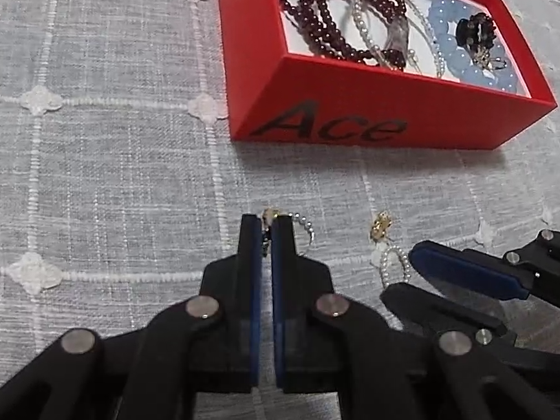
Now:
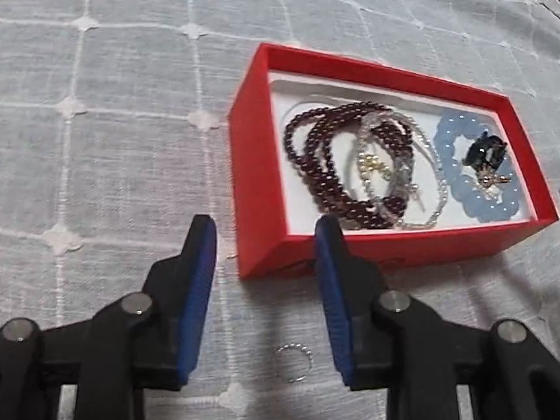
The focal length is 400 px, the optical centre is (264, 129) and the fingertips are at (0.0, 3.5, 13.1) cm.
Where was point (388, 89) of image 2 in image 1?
out of view
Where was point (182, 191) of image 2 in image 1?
[170, 53]
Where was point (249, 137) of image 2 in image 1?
out of view
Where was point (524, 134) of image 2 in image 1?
[516, 26]
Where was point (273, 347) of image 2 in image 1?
[269, 217]
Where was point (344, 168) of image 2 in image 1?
[340, 24]
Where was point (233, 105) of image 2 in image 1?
out of view
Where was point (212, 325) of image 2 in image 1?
[202, 190]
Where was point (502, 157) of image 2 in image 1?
[496, 41]
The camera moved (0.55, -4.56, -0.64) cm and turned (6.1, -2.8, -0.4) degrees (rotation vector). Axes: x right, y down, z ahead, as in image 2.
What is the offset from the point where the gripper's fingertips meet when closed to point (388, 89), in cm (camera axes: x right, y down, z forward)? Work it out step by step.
Same point in image 1: out of view, so can't triangulate
Estimated depth ≈ 20.9 cm
Right of the camera ≈ 6.7 cm
Down from the camera ≈ -2.2 cm
Offset = (right, down, depth) - fingertips = (6.7, -2.2, 20.9) - (0.0, 3.5, 13.1) = (6.7, -5.7, 7.8) cm
Would closing now pinch that exact spot? no
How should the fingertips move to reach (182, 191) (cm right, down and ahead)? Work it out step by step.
Same point in image 1: (170, 53)
Lens distortion: small
Corrected for the turn = (170, 53) rotated by (-6.1, 2.8, 0.4) degrees = (192, 96)
Shift in y = 96 - 191 = -95 px
Pixels from centre = 96 - 129 = -33 px
Depth = (focal length * move down - pixels from centre * move ahead) / shift = (400 * (-4.56) - (-33) * (-0.64)) / (-95) = (-1824 - 21.12) / (-95) = -1845.12 / (-95) = 19.4 cm
Right of the camera ≈ -4.1 cm
Down from the camera ≈ 3.1 cm
Offset = (right, down, depth) - fingertips = (-4.1, 3.1, 19.4) - (0.0, 3.5, 13.1) = (-4.1, -0.4, 6.3) cm
Would closing now pinch that exact spot? no
